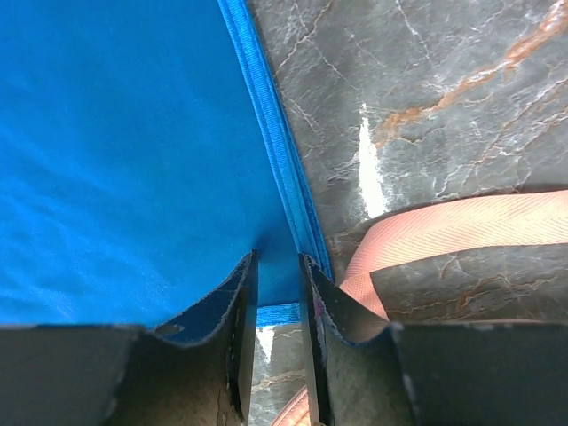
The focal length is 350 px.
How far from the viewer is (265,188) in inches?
5.56

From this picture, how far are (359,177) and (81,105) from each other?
113 millimetres

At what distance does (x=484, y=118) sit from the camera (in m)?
0.124

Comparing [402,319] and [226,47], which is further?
[402,319]

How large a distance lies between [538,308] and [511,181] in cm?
6.5

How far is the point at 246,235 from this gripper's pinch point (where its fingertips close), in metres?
0.018

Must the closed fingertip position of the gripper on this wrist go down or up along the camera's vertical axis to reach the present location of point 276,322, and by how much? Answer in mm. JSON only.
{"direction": "down", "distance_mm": 31}

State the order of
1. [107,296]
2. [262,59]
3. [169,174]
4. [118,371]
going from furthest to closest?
1. [107,296]
2. [169,174]
3. [262,59]
4. [118,371]

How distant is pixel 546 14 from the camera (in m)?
0.110

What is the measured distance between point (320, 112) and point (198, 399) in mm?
102

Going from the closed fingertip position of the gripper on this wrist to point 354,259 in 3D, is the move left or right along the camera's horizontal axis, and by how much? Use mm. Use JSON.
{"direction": "right", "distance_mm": 31}

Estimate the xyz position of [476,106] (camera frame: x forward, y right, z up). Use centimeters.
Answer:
(12.3, 6.9, 3.8)

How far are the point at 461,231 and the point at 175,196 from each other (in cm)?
11.8

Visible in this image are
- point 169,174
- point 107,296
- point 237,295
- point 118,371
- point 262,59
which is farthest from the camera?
point 107,296

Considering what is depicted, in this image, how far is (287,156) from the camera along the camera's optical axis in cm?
13.3

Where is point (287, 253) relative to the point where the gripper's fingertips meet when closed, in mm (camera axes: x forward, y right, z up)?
(3, 4, 4)

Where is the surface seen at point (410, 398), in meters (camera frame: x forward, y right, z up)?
(0.039, 0.015, -0.021)

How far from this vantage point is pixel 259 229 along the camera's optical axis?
0.489 feet

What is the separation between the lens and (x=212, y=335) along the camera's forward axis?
2.67 inches

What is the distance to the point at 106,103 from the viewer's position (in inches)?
5.26

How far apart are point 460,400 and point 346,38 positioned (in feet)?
0.381

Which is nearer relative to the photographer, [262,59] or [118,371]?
[118,371]

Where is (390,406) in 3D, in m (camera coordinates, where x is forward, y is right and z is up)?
(0.047, 0.015, -0.026)

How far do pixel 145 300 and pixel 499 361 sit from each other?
0.554 feet

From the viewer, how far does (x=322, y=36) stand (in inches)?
4.64

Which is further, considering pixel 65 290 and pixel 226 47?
pixel 65 290

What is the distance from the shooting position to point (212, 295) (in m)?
0.098
